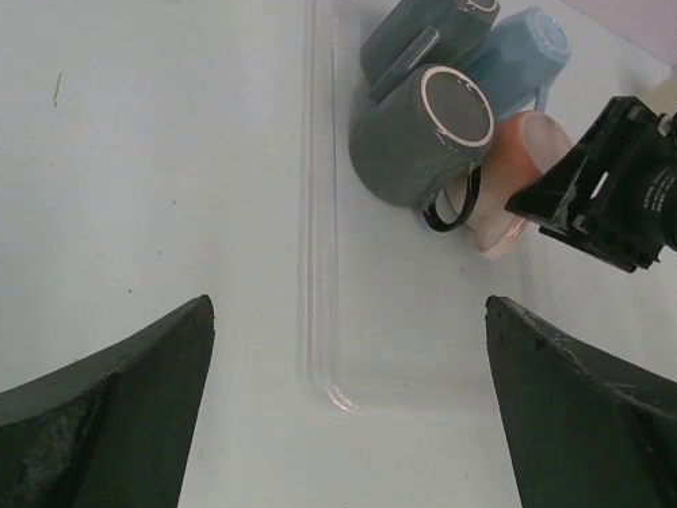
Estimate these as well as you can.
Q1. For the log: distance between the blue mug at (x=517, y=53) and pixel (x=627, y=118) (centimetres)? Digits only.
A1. 15.1

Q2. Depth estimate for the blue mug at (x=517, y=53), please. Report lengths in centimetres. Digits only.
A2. 46.0

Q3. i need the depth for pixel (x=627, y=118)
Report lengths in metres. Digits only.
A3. 0.341

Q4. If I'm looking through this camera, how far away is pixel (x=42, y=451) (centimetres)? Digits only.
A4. 7.1

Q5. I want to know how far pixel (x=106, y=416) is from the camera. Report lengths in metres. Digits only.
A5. 0.088

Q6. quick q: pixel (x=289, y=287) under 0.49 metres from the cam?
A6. yes

